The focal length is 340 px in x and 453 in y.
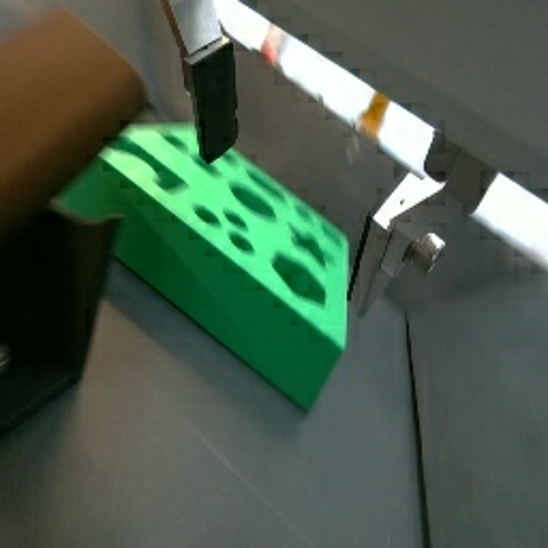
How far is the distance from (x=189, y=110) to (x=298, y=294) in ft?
1.302

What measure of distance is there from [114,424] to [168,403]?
0.032m

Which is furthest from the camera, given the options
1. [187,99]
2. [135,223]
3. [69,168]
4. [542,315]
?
[187,99]

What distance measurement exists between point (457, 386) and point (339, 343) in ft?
0.573

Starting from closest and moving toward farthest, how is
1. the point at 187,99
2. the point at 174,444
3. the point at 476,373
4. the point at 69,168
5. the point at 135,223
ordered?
the point at 69,168 < the point at 174,444 < the point at 135,223 < the point at 476,373 < the point at 187,99

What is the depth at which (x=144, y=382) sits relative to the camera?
19.4 centimetres

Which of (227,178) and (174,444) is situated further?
(227,178)

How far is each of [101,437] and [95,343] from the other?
49mm

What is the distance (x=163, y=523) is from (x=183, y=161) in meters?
0.239

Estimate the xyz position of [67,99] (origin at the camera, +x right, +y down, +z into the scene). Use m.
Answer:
(-0.090, -0.059, 0.149)

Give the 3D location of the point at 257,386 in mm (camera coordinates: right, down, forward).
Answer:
(-7, 61, 241)

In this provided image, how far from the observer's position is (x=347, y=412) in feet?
0.900

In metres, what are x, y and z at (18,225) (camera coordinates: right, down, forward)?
(-0.103, -0.015, 0.137)

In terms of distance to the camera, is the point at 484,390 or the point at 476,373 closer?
the point at 484,390

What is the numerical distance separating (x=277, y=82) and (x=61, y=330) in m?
0.470

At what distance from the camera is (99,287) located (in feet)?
0.512

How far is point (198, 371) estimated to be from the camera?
0.724 ft

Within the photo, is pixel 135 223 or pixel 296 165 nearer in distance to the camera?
pixel 135 223

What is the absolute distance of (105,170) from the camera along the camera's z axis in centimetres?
23.9

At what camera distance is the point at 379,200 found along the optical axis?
51.7 cm

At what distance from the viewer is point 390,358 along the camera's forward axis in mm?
386

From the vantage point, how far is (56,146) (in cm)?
14.2

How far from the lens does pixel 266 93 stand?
546 mm
